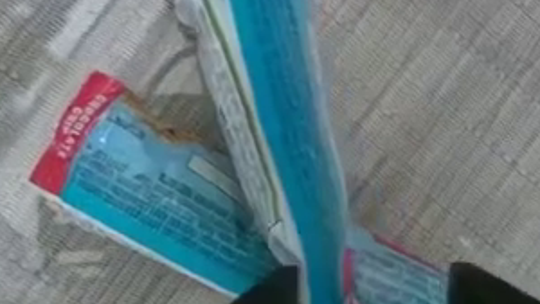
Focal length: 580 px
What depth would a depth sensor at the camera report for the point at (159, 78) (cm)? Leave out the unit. 18.7
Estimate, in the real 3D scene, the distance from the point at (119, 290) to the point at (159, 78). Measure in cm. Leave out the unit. 6.9
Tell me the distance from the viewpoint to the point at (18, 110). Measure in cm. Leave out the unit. 18.3
